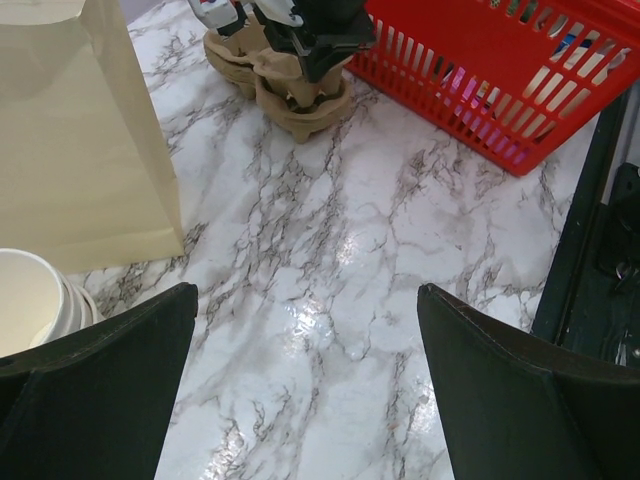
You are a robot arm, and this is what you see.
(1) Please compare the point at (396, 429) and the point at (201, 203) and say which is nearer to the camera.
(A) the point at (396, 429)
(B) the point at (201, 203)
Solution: A
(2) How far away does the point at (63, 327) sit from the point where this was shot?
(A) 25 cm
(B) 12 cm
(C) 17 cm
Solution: A
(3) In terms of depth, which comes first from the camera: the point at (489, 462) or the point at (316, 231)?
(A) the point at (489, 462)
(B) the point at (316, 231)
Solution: A
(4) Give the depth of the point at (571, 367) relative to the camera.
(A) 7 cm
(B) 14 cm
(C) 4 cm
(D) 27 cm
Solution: A
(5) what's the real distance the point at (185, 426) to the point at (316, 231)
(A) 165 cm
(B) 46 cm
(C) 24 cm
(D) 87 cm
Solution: C
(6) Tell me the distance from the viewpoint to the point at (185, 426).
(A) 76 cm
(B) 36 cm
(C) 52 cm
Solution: B
